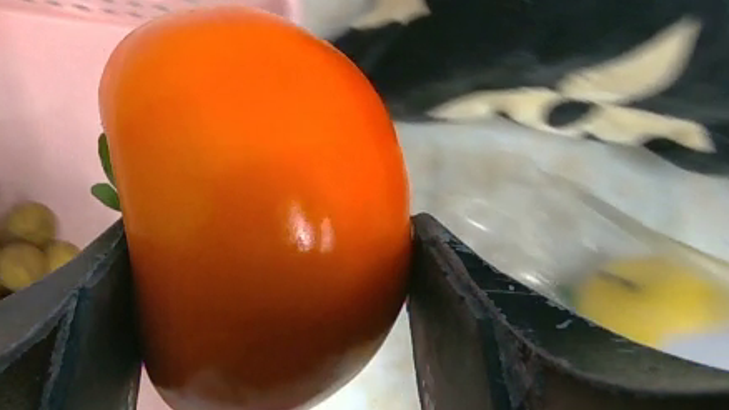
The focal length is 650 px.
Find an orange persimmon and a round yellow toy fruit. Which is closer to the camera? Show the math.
Orange persimmon: pixel (257, 155), depth ≈ 10.9 cm
Round yellow toy fruit: pixel (653, 300), depth ≈ 35.2 cm
Depths: 10.9 < 35.2
Closer to the camera: orange persimmon
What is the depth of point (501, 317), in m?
0.087
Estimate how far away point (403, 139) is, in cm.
40.4
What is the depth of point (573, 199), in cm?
41.7
